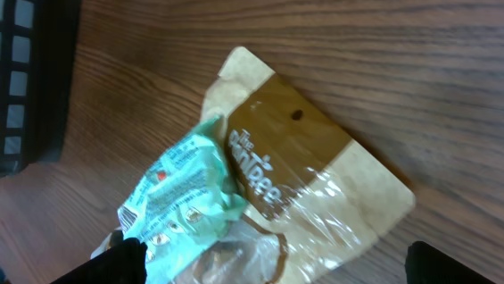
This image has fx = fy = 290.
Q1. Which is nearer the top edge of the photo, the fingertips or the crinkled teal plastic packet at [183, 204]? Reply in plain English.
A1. The crinkled teal plastic packet at [183, 204] is nearer the top of the photo than the fingertips.

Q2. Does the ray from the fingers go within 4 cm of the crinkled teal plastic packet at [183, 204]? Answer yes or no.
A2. no

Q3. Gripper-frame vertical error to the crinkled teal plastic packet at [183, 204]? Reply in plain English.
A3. The up/down offset of the crinkled teal plastic packet at [183, 204] from the tool axis, in the end effector's frame, is 2.4 cm down.

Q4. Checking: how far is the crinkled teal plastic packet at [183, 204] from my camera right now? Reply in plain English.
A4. Along the camera's viewing axis, the crinkled teal plastic packet at [183, 204] is 16.1 cm out.

